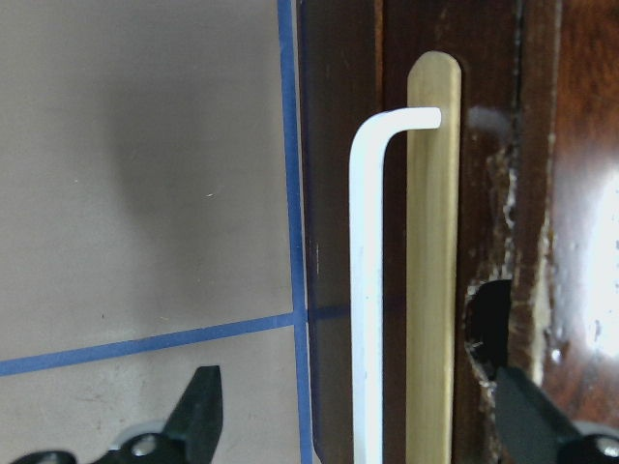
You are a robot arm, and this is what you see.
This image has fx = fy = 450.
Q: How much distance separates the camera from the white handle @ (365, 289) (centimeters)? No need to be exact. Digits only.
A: 16
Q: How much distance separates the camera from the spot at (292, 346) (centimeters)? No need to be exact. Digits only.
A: 34
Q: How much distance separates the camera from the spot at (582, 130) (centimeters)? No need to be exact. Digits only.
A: 13
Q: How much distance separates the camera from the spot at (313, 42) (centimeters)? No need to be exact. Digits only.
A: 27
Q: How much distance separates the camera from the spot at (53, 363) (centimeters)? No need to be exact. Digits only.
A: 29
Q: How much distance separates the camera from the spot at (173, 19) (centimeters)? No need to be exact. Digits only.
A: 28
